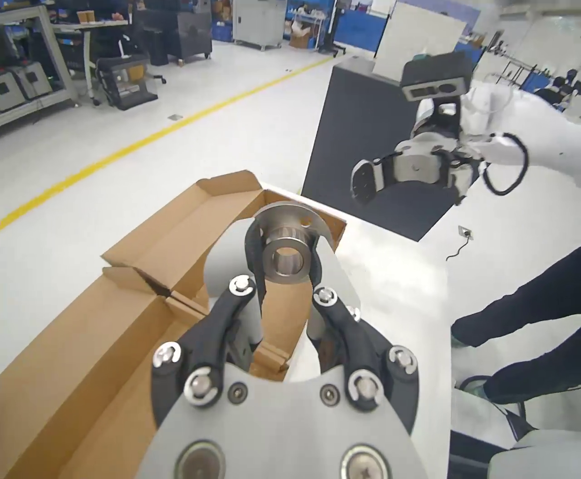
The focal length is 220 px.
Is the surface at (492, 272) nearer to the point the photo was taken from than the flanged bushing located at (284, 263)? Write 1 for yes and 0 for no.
0
